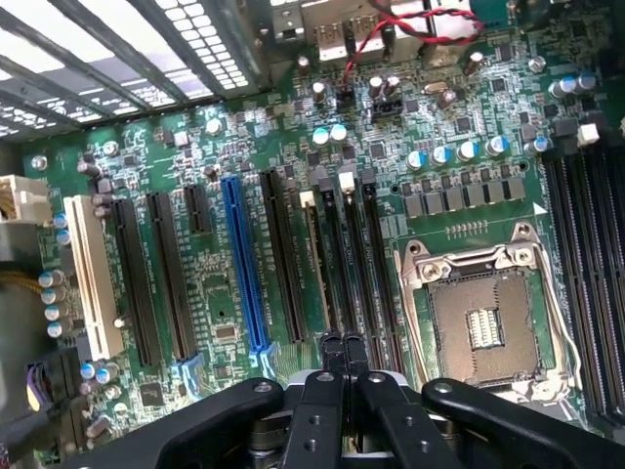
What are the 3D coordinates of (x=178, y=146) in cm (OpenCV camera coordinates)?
(-7.2, -5.0, 20.6)

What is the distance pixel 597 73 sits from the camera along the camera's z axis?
19.4 centimetres

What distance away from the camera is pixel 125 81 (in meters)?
0.168

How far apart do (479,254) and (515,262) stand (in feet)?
0.059

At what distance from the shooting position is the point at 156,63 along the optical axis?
0.159 m

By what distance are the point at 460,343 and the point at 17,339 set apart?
228 millimetres

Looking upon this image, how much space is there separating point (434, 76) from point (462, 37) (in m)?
0.030

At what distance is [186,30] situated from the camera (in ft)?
0.442

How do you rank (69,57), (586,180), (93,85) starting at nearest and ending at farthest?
(69,57) → (93,85) → (586,180)

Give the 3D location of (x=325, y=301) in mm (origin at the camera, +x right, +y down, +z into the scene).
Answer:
(7, 33, 201)

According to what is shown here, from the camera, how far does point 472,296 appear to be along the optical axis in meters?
0.196

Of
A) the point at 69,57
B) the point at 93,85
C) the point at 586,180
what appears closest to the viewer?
the point at 69,57

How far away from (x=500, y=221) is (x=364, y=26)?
0.388 feet

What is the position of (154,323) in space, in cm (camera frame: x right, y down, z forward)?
(-8.5, 4.6, 20.7)

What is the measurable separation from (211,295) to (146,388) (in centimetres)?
6.4

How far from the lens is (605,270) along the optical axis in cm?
19.3

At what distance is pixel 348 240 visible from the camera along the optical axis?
20.1cm

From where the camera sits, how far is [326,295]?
201 mm

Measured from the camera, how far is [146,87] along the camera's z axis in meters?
0.177

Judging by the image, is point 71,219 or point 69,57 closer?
point 69,57

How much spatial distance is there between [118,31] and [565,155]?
0.194m

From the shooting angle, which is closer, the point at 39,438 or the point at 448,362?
the point at 39,438

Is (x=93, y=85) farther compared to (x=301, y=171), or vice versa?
(x=301, y=171)
